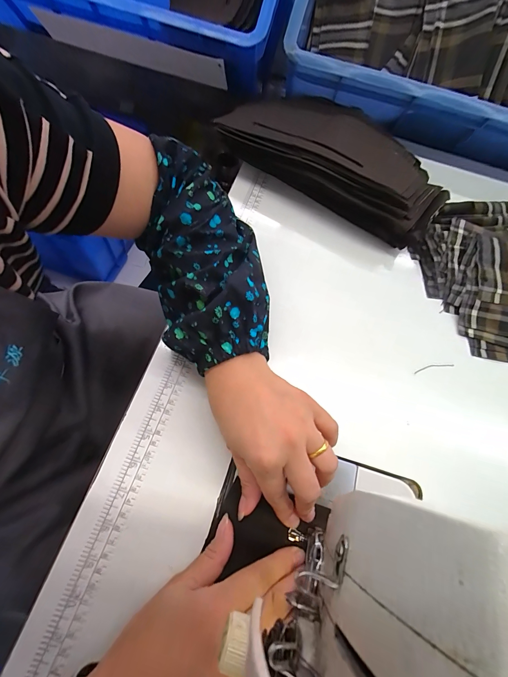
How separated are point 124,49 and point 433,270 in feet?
1.932

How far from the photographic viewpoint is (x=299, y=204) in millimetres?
403

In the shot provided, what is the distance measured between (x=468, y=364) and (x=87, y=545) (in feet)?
1.394

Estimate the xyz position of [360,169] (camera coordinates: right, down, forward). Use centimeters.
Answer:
(13.6, -21.5, 36.0)

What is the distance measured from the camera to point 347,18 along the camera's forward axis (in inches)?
17.56

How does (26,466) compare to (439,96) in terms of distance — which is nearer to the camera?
(26,466)

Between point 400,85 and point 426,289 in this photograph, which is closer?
point 426,289

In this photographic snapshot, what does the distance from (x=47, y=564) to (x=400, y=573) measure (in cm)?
44.6

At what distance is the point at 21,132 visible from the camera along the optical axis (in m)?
0.180

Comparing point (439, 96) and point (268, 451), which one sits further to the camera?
point (439, 96)

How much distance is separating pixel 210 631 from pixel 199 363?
0.584 ft

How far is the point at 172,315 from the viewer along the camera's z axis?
0.998 ft

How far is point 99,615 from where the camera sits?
218 mm

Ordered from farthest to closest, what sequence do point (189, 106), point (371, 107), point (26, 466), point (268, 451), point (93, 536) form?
1. point (189, 106)
2. point (371, 107)
3. point (26, 466)
4. point (93, 536)
5. point (268, 451)

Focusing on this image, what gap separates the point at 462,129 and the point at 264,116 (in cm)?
31.6

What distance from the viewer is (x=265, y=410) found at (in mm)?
226

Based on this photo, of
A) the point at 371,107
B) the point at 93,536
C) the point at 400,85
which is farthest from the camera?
the point at 371,107

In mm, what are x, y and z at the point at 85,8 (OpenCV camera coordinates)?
(-250, -491, 421)

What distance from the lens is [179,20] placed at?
400 mm

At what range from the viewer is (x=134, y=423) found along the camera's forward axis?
0.894 feet

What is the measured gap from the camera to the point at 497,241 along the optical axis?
369 mm

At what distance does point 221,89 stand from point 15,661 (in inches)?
28.10

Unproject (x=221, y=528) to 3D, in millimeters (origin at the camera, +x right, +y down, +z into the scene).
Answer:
(-27, 159, 237)
